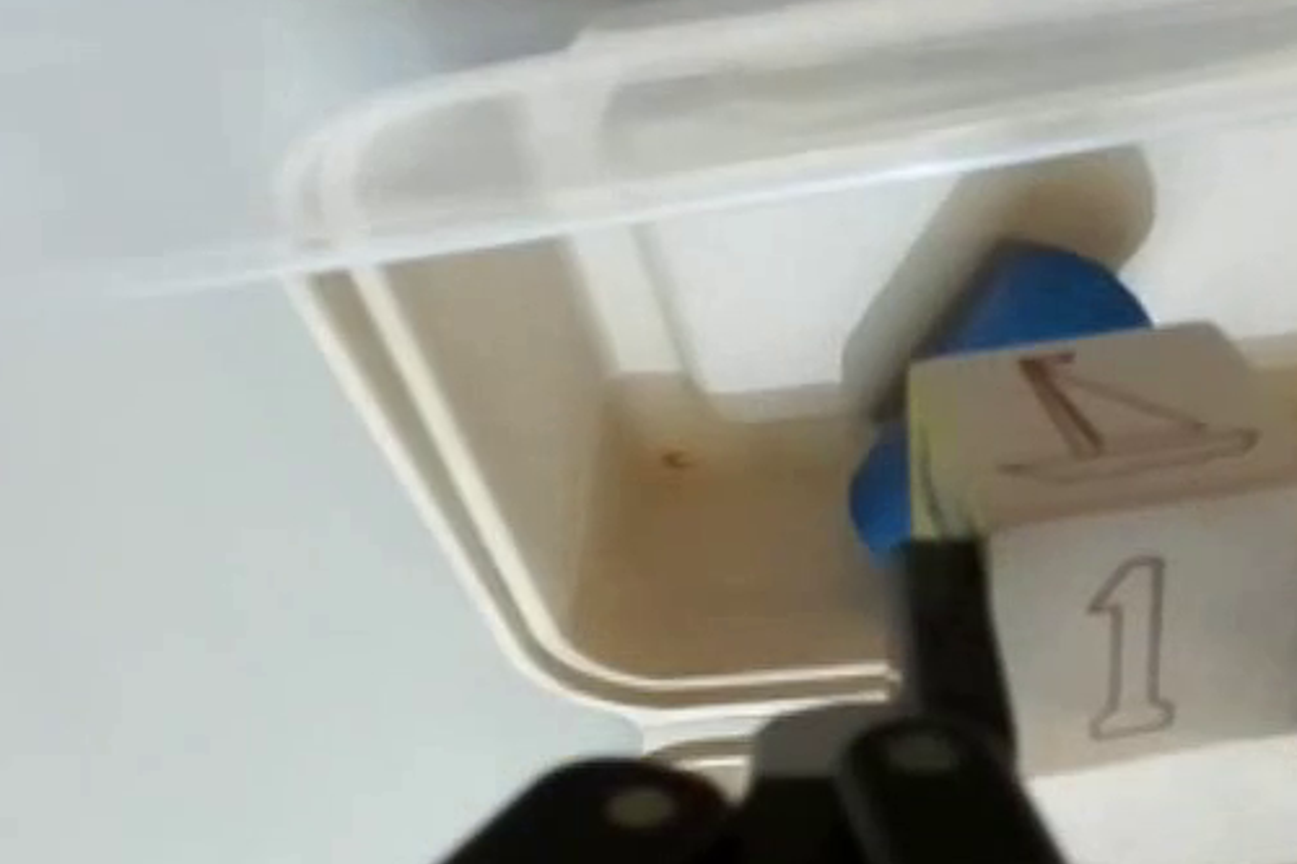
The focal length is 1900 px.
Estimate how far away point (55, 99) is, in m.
0.336
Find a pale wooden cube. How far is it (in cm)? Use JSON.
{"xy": [1114, 455], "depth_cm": 16.3}
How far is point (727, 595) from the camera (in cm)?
37.4
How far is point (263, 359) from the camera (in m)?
0.371
